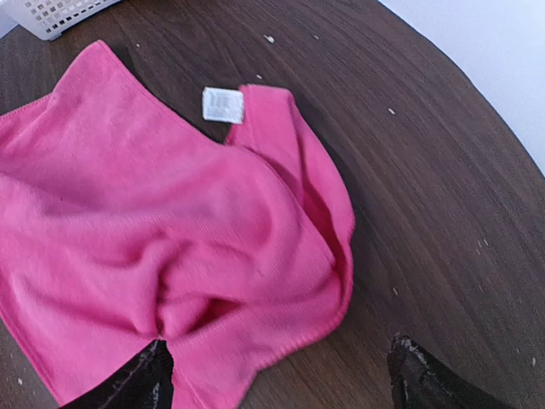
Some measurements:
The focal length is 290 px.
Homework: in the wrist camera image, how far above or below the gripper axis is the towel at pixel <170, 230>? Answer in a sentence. You need 0.8 centimetres up.
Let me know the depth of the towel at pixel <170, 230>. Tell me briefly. About 16.1 centimetres from the camera.
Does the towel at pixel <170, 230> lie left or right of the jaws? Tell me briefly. Left, I think.
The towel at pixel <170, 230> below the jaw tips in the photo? No.
